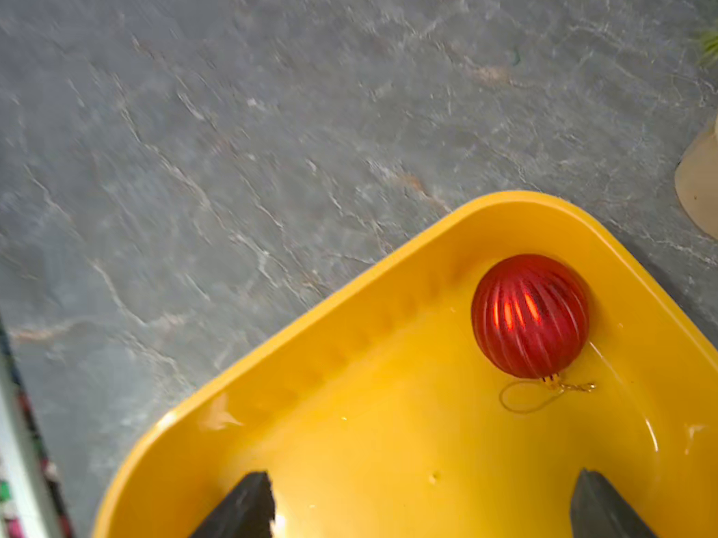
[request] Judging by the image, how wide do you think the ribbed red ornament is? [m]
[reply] 0.054 m
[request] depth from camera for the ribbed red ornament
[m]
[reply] 0.210 m
